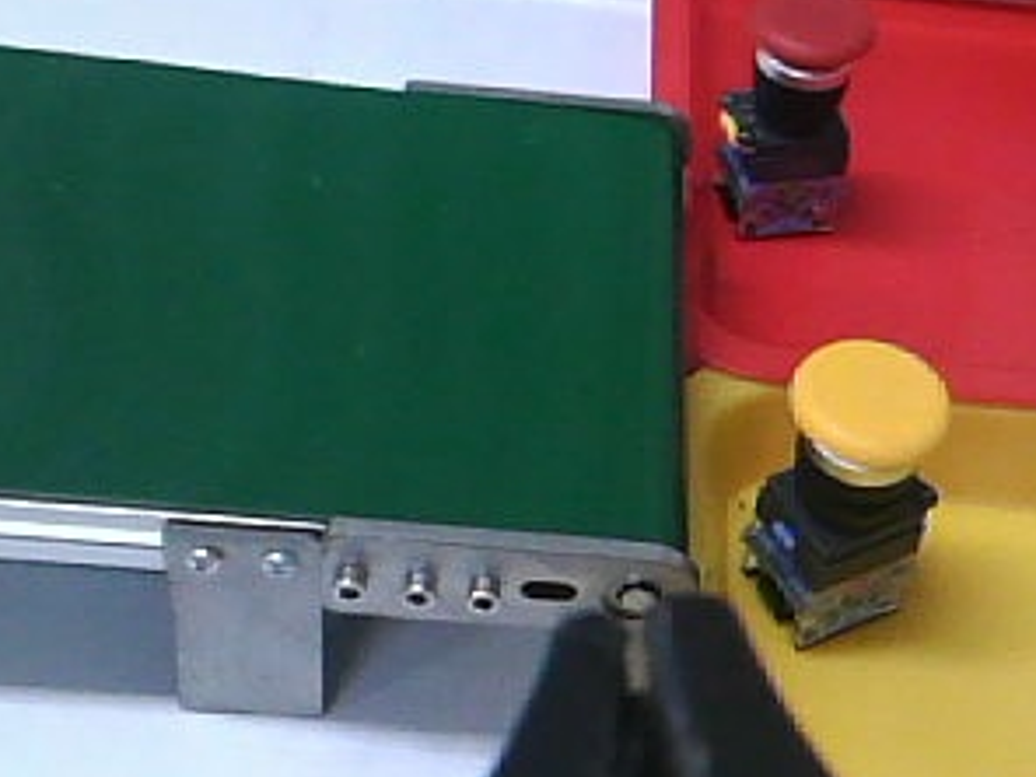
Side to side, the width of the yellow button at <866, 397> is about 3.7 cm.
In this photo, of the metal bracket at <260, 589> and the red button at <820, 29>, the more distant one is the red button.
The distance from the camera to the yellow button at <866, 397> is 39.8 cm.
